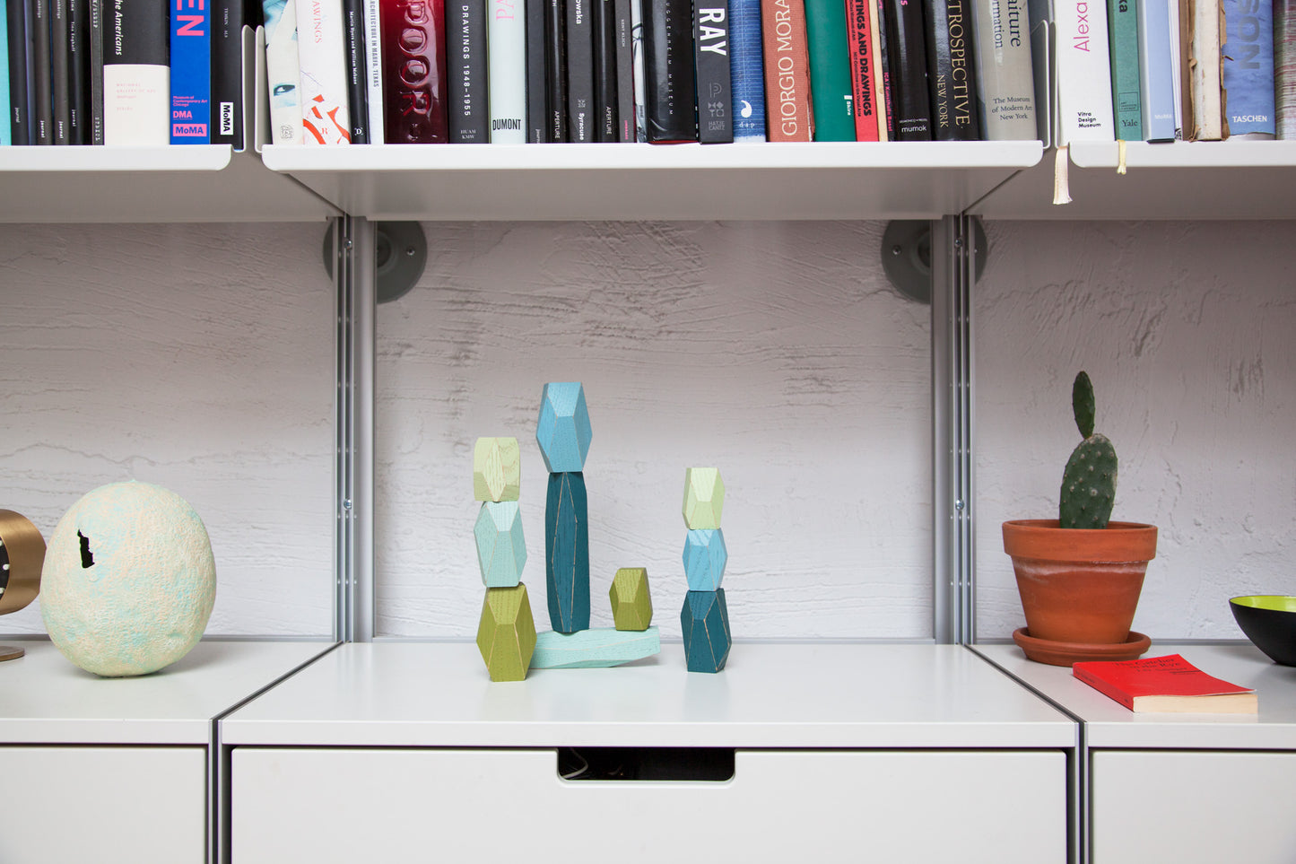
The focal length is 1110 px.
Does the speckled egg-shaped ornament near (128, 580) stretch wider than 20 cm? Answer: no
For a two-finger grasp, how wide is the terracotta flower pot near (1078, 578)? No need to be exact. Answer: That'd be about 12 cm.
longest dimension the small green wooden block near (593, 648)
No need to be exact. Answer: My estimate is 12 cm.
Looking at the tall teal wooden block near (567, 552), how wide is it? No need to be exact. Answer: Around 4 cm, I'd say.
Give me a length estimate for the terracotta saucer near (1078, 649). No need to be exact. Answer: 12 cm or so.
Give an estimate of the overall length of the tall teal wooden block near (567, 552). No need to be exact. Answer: About 15 cm, I think.
